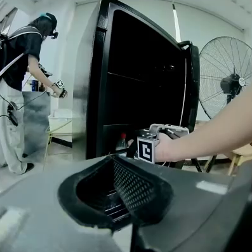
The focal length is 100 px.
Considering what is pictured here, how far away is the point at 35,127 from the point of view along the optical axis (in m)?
0.889

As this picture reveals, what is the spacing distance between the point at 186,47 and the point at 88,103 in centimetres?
44.6

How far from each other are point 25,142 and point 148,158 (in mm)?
1358

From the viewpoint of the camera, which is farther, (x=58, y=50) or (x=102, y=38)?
(x=58, y=50)

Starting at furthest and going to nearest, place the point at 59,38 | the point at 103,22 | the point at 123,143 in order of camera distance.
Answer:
the point at 59,38, the point at 123,143, the point at 103,22

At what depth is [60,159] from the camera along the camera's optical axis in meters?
1.024

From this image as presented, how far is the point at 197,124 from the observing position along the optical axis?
1385 mm

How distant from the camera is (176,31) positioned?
93.6 cm

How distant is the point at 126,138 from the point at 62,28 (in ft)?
5.989

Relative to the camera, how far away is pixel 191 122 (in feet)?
1.179

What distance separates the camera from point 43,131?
1.014 meters

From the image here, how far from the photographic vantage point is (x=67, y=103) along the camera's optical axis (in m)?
1.280

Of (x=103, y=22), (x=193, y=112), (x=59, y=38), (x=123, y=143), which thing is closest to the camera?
(x=103, y=22)

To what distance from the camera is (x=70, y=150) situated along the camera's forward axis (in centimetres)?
122.5

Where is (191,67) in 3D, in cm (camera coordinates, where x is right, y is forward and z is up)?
(26.4, 29.8, 21.1)

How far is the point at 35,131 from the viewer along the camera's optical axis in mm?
908

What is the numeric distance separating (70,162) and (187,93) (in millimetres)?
1282

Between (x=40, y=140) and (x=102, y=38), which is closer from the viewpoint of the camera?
(x=102, y=38)

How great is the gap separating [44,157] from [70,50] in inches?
62.79

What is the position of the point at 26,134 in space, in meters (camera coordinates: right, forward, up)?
(-1.154, 0.784, -0.152)

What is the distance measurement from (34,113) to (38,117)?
7.1 cm

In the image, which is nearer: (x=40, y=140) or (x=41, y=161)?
(x=41, y=161)

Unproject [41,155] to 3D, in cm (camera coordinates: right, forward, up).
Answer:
(-105.4, 94.9, -42.5)
